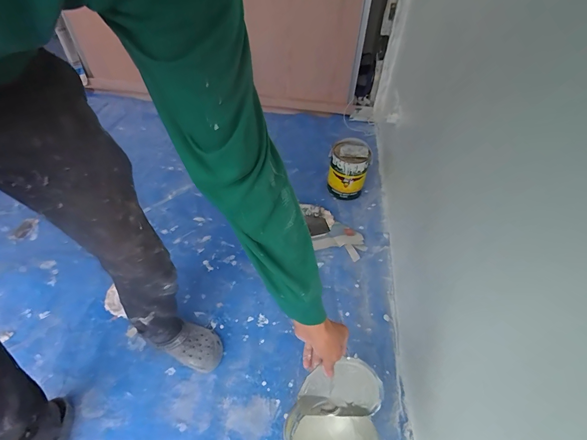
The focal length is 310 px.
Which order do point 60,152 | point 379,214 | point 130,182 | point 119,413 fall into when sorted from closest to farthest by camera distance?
1. point 60,152
2. point 130,182
3. point 119,413
4. point 379,214

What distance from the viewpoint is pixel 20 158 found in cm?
42.1

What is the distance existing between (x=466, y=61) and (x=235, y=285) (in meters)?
0.899

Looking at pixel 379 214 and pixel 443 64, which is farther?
pixel 379 214

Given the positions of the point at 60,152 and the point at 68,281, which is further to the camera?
the point at 68,281

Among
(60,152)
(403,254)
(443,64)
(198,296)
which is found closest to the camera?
(60,152)

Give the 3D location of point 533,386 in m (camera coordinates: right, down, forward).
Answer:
(0.636, 0.442, 0.819)

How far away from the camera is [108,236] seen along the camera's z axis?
0.485 meters

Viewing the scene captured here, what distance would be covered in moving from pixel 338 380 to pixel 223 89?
0.514 metres

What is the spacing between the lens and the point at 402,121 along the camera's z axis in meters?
1.257

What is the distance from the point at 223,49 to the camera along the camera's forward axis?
0.757ft

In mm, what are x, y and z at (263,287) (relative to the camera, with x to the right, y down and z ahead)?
(-101, 227, 1035)

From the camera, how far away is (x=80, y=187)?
17.96 inches

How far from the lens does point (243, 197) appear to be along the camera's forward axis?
0.350 metres

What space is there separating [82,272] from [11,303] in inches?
7.93

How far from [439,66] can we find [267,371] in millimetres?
1013

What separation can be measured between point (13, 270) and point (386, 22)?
1.815 meters

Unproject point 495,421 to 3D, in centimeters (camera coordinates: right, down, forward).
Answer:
(58.1, 57.9, 88.8)

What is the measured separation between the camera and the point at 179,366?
0.849 meters

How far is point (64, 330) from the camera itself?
92.4 centimetres

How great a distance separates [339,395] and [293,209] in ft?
1.237

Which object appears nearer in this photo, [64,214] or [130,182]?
[64,214]

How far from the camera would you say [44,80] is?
0.441 metres
